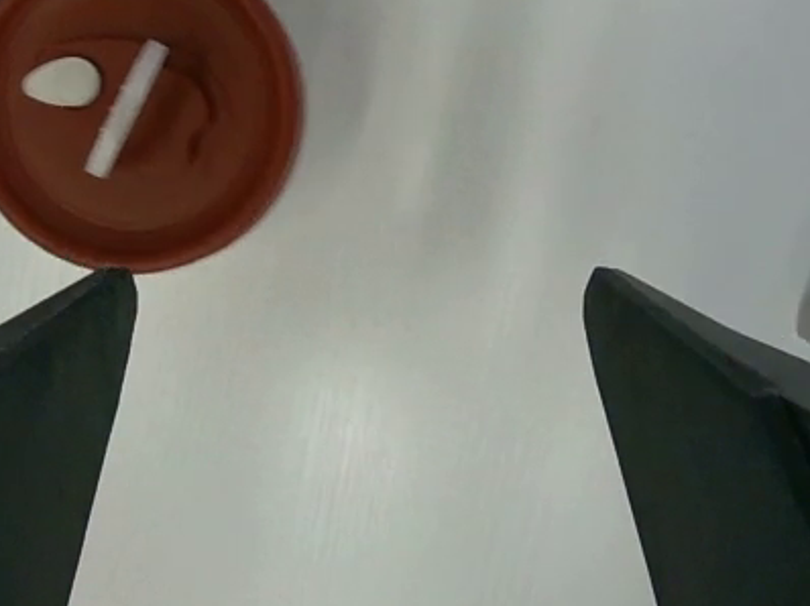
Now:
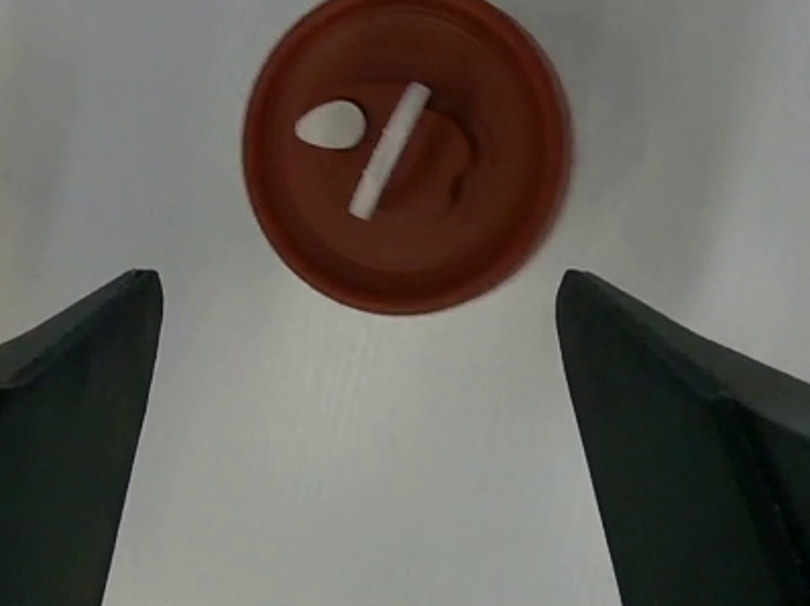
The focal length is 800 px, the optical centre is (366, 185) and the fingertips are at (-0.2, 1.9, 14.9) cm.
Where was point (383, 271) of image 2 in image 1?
[117, 229]
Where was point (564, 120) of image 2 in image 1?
[297, 81]
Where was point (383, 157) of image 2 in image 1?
[121, 116]
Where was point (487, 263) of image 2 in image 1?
[223, 219]
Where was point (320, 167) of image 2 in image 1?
[50, 124]
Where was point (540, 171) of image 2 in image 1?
[275, 130]
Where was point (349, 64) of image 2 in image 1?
[81, 19]
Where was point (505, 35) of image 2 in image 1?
out of view
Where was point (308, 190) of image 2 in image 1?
[36, 146]
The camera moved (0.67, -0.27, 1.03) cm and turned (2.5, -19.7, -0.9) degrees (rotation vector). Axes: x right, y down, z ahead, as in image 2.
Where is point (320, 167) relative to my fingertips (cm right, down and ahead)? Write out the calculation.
Same point in image 1: (50, 124)
Lens distortion: small
Without the rotation = (50, 124) rotated by (-2.5, 19.7, 0.9) degrees = (341, 160)
Parallax in x = 341 - 320 = 21 px
Pixels from centre = 341 - 366 = -25 px
Depth = (focal length * move right - pixels from centre * move ahead) / parallax = (800 * 0.67 - (-25) * 1.03) / 21 = (536 - (-25.75)) / 21 = 561.75 / 21 = 26.8 cm
Right of the camera = (x - centre x) * depth / focal length = (320 - 366) * 26.8 / 800 = -1.5 cm
Down from the camera = (y - centre y) * depth / focal length = (167 - 185) * 26.8 / 800 = -0.6 cm
Offset = (right, down, depth) - fingertips = (-1.5, -0.6, 26.8) - (-0.2, 1.9, 14.9) = (-1.3, -2.5, 11.9) cm
Between the fingers? no
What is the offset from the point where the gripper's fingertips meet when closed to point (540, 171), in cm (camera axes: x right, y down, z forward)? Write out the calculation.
Same point in image 1: (275, 130)
Lens distortion: small
Without the rotation = (275, 130) rotated by (-2.5, 19.7, 0.9) degrees = (554, 165)
Parallax in x = 554 - 540 = 14 px
Pixels from centre = 554 - 366 = 188 px
Depth = (focal length * move right - pixels from centre * move ahead) / parallax = (800 * 0.67 - 188 * 1.03) / 14 = (536 - 193.64) / 14 = 342.36 / 14 = 24.5 cm
Right of the camera = (x - centre x) * depth / focal length = (540 - 366) * 24.5 / 800 = 5.3 cm
Down from the camera = (y - centre y) * depth / focal length = (171 - 185) * 24.5 / 800 = -0.4 cm
Offset = (right, down, depth) - fingertips = (5.3, -0.4, 24.5) - (-0.2, 1.9, 14.9) = (5.5, -2.3, 9.6) cm
Between the fingers? no
